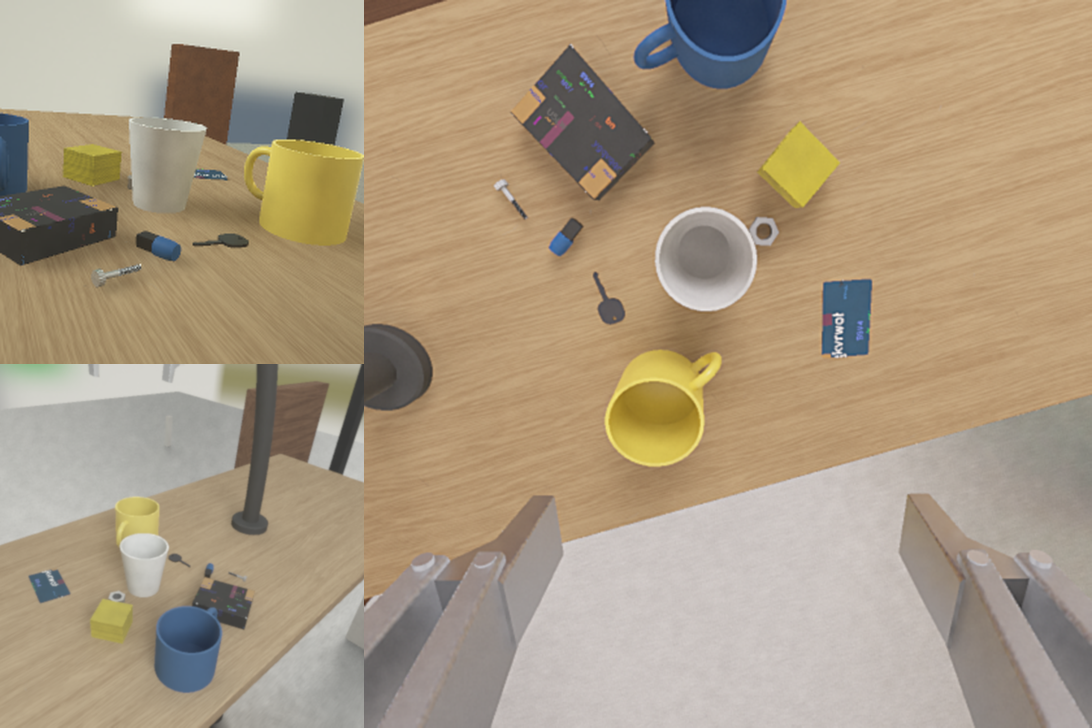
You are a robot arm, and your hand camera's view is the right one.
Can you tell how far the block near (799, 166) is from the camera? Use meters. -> 0.396 meters.
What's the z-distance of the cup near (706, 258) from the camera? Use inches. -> 17.7 inches.
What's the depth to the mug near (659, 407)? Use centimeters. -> 49.7 centimeters.
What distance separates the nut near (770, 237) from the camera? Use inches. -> 17.2 inches.
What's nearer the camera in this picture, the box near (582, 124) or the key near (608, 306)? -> The box.
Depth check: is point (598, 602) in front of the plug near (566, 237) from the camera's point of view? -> No.
